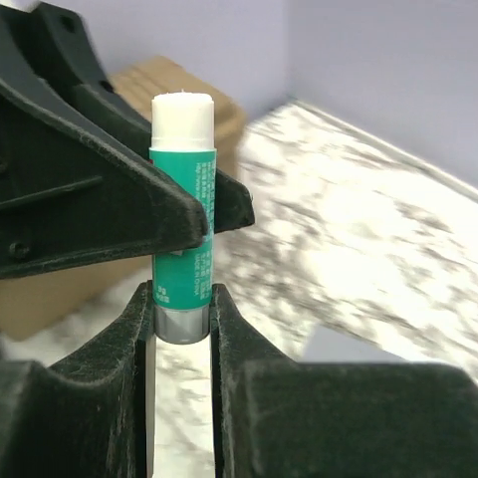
the small white cap at (180,115) width estimate (millimeters): 17
the green glue stick at (183,148) depth estimate (millimeters): 109
the small white cap at (180,115) distance from lens (millimeters): 107
